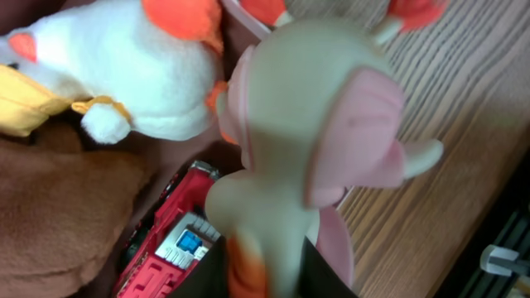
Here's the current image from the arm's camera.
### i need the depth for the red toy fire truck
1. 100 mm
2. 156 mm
2

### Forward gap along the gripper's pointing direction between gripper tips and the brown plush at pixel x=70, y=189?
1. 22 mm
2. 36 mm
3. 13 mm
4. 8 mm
2

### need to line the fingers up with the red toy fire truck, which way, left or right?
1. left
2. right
1

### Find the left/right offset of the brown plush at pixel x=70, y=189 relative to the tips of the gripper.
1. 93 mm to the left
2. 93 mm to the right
1

